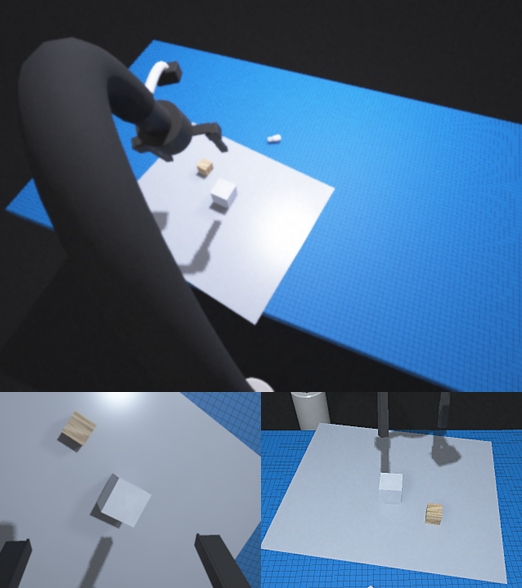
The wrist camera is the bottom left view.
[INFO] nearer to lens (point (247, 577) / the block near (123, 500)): The block near (123, 500)
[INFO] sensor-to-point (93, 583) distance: 31.1 cm
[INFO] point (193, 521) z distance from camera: 33.0 cm
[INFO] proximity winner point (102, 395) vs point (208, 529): Point (102, 395)
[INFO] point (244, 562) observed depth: 36.7 cm
